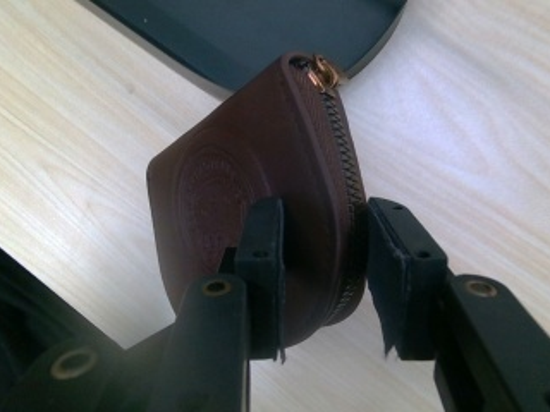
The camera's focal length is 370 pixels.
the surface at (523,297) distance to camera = 0.21 meters
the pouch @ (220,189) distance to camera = 0.13 meters
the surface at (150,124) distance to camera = 0.24 meters
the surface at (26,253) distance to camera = 0.27 meters
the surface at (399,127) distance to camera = 0.21 meters
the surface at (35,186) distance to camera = 0.26 meters
